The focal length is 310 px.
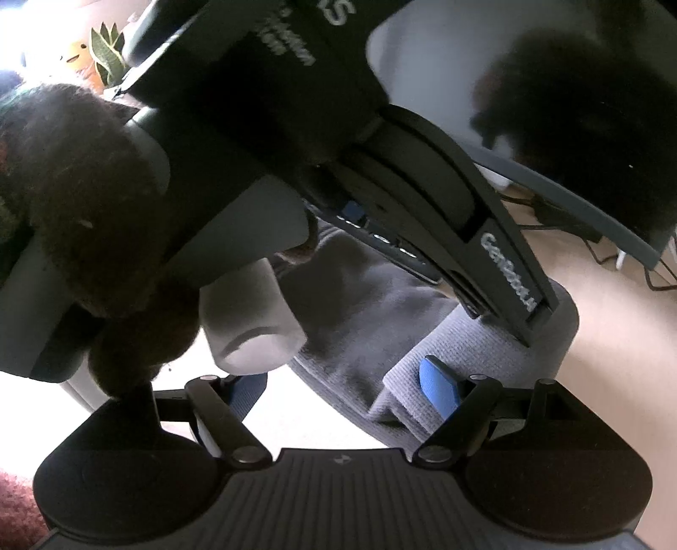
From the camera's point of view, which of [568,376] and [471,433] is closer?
[471,433]

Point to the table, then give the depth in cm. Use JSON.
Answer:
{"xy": [305, 423], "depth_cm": 18.5}

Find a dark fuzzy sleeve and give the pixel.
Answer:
(85, 203)

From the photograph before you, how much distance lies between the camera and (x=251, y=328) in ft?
0.285

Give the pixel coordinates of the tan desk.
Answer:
(614, 381)

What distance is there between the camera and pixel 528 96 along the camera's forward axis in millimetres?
190

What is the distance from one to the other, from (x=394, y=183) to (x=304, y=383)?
0.169 meters

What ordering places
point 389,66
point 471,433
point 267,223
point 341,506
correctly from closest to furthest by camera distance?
point 341,506, point 471,433, point 267,223, point 389,66

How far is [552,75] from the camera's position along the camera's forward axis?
165 millimetres

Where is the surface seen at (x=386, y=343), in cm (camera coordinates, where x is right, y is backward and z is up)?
(2.9, -21.0, -3.8)

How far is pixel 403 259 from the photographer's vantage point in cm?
26.6

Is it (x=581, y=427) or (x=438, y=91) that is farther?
(x=438, y=91)

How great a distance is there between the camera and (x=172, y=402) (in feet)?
0.254

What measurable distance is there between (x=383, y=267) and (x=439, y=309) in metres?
0.059

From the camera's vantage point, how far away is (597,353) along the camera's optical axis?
0.219 metres

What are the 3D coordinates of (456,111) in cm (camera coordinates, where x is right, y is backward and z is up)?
(10.3, -24.3, 16.0)

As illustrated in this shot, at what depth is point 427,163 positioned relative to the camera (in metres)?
0.060

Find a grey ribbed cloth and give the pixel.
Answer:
(478, 351)

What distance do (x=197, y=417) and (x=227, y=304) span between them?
0.034 m

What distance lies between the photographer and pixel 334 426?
185 millimetres

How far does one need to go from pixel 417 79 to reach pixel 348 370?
0.872ft

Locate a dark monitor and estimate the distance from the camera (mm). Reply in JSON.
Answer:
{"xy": [571, 106], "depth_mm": 168}
